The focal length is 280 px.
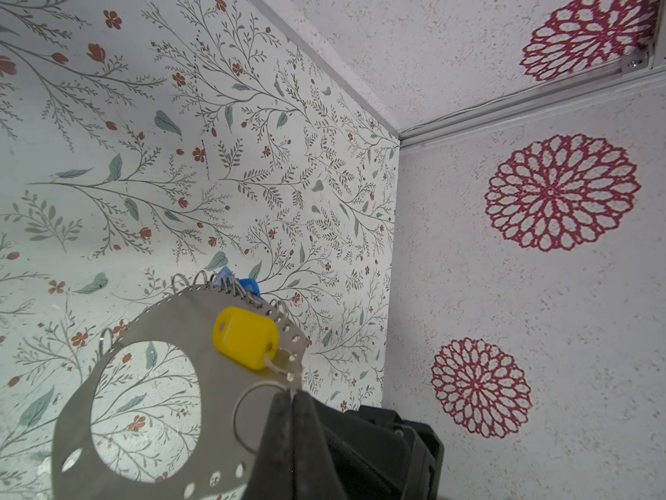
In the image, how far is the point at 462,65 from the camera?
1.850 ft

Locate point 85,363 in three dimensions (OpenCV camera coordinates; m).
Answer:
(-0.233, 0.101, 0.233)

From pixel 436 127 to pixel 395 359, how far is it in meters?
0.540

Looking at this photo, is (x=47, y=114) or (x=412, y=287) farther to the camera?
(x=412, y=287)

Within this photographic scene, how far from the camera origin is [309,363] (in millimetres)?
470

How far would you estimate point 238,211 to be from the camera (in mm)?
364

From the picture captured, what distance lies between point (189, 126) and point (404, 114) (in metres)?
0.547

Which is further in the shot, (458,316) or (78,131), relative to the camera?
(458,316)

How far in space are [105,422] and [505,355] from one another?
648 mm

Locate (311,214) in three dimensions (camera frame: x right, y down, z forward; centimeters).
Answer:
(-4.1, -5.7, 47.5)

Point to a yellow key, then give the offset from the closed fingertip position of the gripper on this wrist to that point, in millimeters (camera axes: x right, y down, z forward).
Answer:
(244, 338), offset (-28, -10, 37)

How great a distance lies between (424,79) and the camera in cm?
59.9

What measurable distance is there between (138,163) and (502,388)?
695 mm

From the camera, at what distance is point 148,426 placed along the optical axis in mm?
275

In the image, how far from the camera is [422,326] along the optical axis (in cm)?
69.4

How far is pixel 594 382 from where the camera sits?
0.520 metres

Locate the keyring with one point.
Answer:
(175, 320)

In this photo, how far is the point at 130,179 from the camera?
0.263 metres

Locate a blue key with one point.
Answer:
[249,284]

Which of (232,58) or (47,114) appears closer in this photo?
(47,114)
